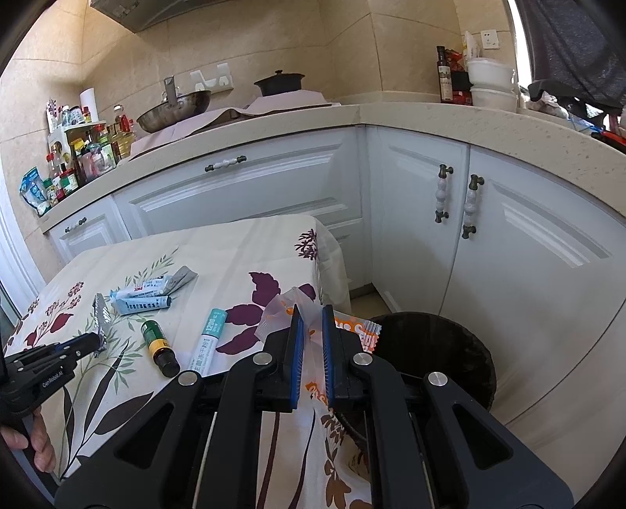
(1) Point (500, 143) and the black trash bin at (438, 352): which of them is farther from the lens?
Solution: the black trash bin at (438, 352)
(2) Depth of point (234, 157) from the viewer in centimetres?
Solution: 59.7 cm
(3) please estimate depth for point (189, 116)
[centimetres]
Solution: 67.5 cm
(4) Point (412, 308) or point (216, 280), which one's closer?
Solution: point (216, 280)
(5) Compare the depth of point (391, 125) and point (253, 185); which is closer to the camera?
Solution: point (391, 125)
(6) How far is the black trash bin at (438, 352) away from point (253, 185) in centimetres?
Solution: 62.3 cm
